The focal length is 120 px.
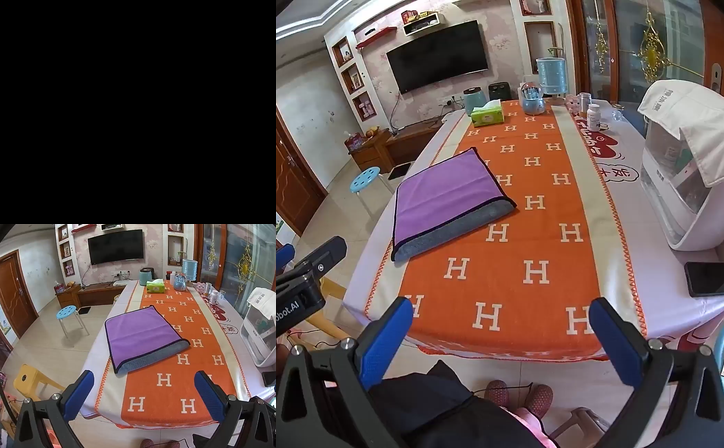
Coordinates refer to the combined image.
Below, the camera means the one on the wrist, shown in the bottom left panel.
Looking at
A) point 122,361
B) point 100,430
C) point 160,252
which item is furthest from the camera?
point 160,252

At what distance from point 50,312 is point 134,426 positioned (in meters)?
3.26

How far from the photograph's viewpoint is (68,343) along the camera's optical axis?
5.259 feet

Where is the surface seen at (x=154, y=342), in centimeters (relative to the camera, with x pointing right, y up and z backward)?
(6.4, -2.6, -47.3)

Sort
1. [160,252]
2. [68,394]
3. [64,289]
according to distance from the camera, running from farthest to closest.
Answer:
[64,289]
[160,252]
[68,394]

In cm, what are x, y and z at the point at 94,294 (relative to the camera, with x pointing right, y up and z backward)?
(-87.9, 84.0, -223.6)

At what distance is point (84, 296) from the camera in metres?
2.27

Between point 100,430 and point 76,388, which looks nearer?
point 76,388

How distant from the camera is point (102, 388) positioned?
13.57 inches

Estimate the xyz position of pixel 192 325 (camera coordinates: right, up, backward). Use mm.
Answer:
(268, 52, -545)

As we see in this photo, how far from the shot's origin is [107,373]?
1.258 feet

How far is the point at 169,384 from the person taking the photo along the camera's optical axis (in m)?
0.34

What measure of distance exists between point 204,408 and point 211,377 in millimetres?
116

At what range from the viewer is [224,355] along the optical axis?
0.39 m

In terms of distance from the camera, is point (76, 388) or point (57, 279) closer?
point (76, 388)

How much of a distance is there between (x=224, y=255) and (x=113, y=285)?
1933 millimetres

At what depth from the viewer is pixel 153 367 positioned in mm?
391

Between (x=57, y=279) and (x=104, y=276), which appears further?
(x=57, y=279)

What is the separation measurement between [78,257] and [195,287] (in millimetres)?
2478

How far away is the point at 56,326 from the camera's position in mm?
1980

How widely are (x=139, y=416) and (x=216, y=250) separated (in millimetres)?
1549

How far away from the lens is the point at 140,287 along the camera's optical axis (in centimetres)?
95.8

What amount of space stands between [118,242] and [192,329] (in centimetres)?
222.1
